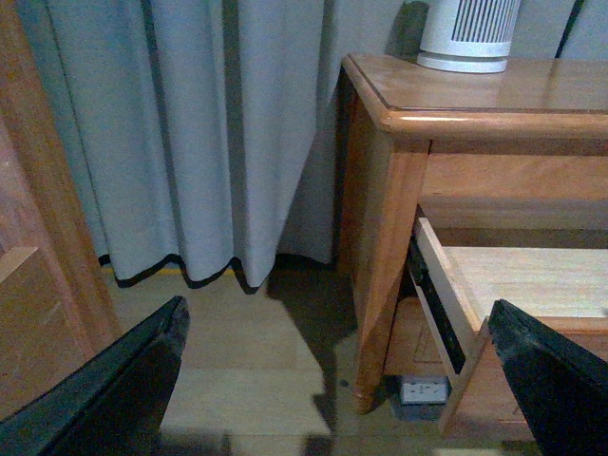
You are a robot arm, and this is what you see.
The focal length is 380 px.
What's the camera's distance to the small socket box at (x=423, y=389)?
A: 24.9 inches
B: 118.7 inches
C: 41.9 inches
D: 70.5 inches
Answer: A
Tell me how far into the scene point (x=121, y=140) sits, measured from the camera.
A: 53.1 inches
B: 27.4 inches
Answer: B
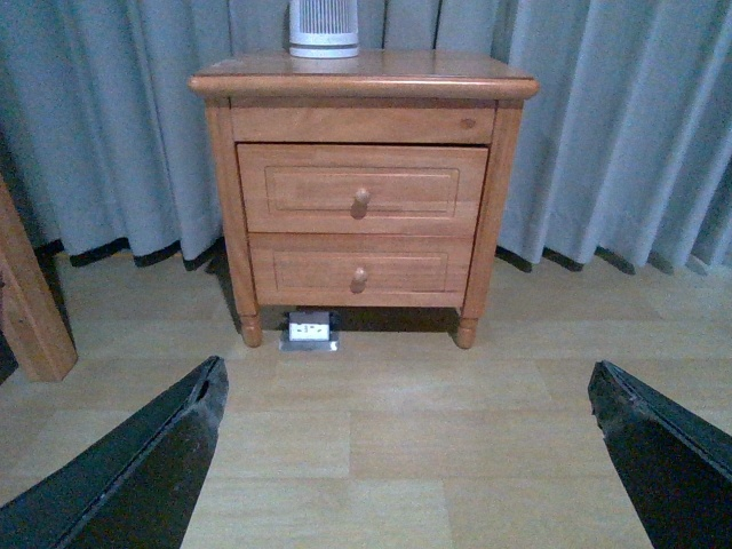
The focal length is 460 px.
What's the camera's distance to the white ribbed cylinder at (x=325, y=30)?
A: 28.3 inches
B: 45.9 inches
Answer: A
Tell me how far into the scene point (x=359, y=326) sits, measured from the camera.
A: 26.4 inches
B: 37.7 inches
Answer: B
